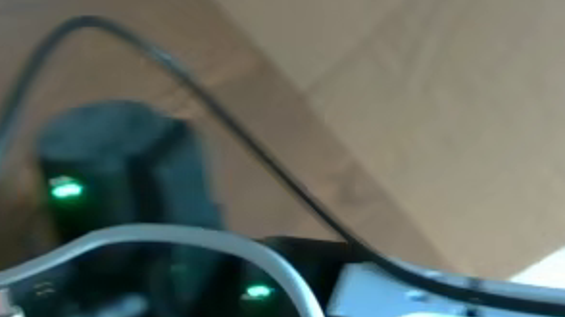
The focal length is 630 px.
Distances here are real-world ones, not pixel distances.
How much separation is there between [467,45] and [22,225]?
0.563m

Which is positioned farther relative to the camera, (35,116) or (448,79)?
(448,79)

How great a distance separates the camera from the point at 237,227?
0.696m

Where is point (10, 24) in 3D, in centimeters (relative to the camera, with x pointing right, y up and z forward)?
(-27.7, 13.8, 65.6)

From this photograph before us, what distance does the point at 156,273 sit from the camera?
10.94 inches

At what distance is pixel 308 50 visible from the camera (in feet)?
2.935

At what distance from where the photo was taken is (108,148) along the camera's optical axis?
0.855 ft

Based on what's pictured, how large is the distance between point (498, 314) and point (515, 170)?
2.072 ft

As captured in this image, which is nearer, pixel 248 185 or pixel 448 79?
pixel 248 185

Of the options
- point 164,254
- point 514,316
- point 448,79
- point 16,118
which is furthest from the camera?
point 448,79

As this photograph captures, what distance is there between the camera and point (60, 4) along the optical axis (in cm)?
71.7

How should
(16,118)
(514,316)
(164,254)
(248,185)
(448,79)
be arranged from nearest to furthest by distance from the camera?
(514,316), (164,254), (16,118), (248,185), (448,79)

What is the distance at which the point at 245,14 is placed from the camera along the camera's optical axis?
2.998ft

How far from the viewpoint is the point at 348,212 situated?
84.3 centimetres

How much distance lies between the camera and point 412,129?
87.5 cm

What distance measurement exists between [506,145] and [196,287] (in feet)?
2.123

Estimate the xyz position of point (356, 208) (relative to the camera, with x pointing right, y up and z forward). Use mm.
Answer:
(104, -69, 862)

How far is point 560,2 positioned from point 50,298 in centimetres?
66.9

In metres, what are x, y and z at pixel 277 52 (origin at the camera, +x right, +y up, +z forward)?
(-0.005, 0.155, 0.917)

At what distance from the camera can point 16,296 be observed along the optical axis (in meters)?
0.286

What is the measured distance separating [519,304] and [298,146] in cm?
61.6

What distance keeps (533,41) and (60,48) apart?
21.89 inches
